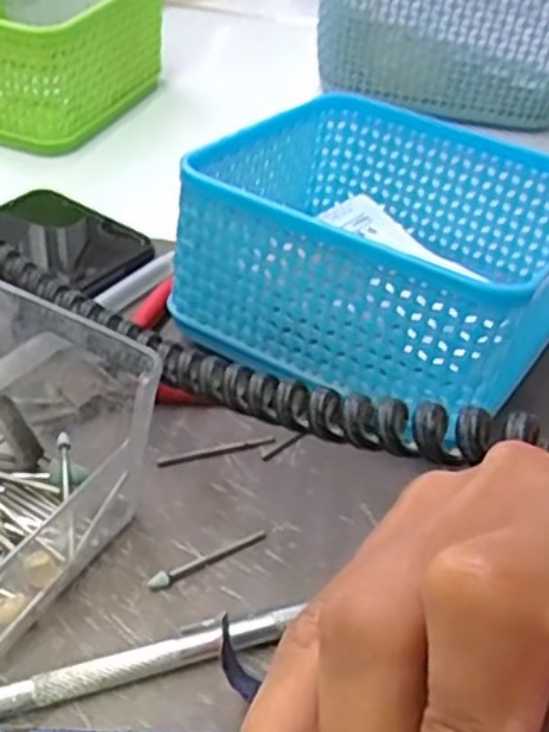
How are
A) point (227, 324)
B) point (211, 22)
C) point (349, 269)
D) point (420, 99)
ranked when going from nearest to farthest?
point (349, 269) < point (227, 324) < point (420, 99) < point (211, 22)

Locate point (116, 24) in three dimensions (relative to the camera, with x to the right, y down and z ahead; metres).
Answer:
(-0.083, -0.176, 0.468)

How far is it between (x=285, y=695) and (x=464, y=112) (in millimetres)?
448

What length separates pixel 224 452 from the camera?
11.94 inches

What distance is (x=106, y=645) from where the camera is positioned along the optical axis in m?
0.239

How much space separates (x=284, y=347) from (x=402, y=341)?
1.77 inches

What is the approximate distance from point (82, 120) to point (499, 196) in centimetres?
22.0

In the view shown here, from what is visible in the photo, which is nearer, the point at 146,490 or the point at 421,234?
the point at 146,490

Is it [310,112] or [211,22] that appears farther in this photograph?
[211,22]

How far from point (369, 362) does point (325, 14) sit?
0.973ft

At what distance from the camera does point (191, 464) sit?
29.7cm

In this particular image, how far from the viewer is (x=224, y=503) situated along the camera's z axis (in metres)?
0.286

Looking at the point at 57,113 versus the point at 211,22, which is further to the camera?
the point at 211,22

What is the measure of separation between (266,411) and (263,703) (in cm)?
11.4

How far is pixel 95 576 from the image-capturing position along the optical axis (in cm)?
25.7

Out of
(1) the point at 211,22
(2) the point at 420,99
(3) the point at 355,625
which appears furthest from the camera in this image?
(1) the point at 211,22

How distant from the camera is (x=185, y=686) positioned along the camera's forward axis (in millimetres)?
232

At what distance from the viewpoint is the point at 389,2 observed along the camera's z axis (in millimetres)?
494

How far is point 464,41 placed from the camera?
503 millimetres

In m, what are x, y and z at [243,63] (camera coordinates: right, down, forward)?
(-0.025, -0.235, 0.710)

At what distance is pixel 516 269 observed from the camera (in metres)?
0.393

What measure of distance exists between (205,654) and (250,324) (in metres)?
0.124

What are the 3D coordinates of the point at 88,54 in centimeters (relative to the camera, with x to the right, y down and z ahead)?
(-9.5, -15.6, 45.4)
